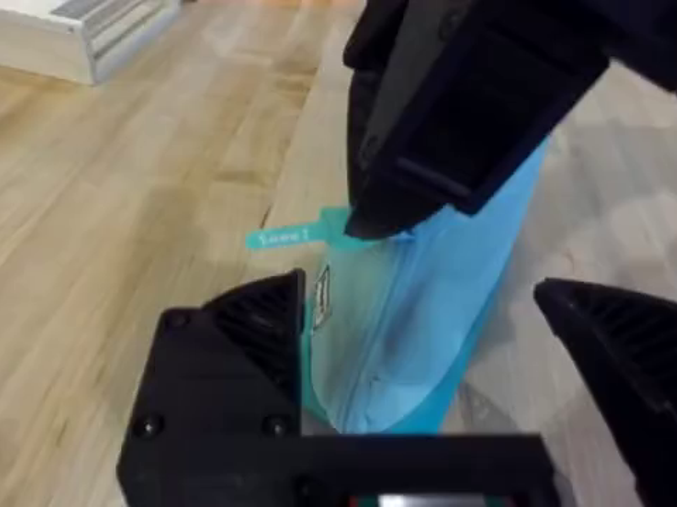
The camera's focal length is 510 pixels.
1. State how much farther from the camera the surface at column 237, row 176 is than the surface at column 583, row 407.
10.5 cm
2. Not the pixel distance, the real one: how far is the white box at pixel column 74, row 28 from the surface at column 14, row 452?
33.5 cm
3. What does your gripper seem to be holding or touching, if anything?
Seemingly the teal tab on the blue pouch.
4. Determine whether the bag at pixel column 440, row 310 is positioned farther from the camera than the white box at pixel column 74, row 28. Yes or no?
no
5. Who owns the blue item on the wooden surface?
I can't tell who owns it from the photo.
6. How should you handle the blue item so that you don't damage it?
Grip it gently and avoid yanking it.
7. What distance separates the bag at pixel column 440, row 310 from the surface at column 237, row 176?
21.2 cm
